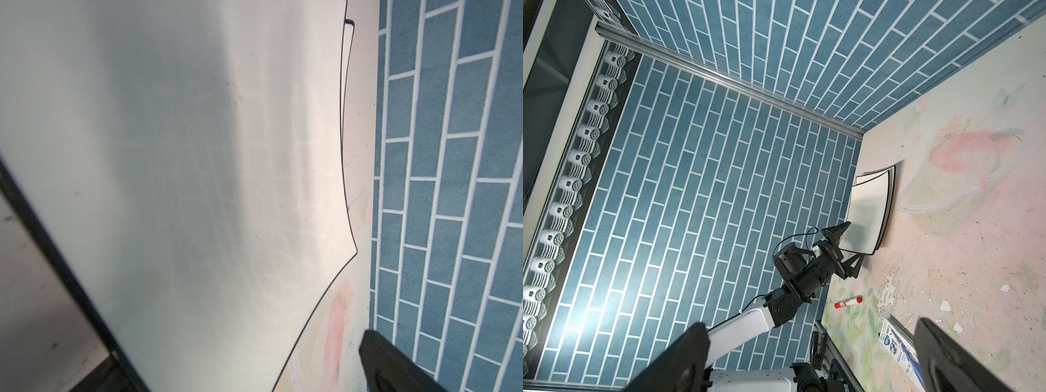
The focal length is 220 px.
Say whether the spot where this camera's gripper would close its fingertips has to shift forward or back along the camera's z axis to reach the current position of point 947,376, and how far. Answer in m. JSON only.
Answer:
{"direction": "back", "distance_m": 0.033}

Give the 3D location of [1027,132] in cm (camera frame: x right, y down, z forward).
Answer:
(36.1, -8.8, 29.4)

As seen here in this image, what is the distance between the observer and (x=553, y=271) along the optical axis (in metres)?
0.729

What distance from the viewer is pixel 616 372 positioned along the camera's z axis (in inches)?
29.14

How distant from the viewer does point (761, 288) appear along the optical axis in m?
0.824

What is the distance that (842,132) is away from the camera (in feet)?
2.940

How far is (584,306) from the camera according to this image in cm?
73.8

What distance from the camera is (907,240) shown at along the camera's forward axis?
1.566 ft

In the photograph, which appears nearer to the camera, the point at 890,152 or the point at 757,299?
the point at 757,299

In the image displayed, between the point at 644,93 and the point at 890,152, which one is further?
the point at 644,93

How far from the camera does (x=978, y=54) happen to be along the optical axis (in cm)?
44.1

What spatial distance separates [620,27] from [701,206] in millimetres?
572

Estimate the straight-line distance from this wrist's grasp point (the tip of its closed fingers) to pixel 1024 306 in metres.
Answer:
0.341

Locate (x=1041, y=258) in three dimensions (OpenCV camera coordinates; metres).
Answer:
(0.322, 0.072, 0.241)

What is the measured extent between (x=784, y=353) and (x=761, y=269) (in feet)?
1.030

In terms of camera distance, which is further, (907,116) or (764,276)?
(764,276)

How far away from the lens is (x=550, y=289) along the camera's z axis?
2.379ft

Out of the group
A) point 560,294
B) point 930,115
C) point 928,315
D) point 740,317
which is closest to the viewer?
point 928,315

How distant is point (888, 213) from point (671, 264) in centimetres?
71.6

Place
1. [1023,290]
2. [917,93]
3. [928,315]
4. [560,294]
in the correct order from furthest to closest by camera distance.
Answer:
1. [560,294]
2. [917,93]
3. [928,315]
4. [1023,290]

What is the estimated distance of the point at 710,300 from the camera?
2.607ft

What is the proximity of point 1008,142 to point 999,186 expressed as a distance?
6.8cm

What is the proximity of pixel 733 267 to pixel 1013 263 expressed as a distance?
29.72 inches

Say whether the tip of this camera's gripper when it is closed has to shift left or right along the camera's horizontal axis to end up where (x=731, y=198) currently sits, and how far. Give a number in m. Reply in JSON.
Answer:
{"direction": "left", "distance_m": 0.196}

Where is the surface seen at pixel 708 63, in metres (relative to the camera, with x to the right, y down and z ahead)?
(-0.257, -0.427, 0.814)

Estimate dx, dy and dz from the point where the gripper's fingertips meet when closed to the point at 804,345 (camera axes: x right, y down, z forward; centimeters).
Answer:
(6.7, 49.0, 74.2)

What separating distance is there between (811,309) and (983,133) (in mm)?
756
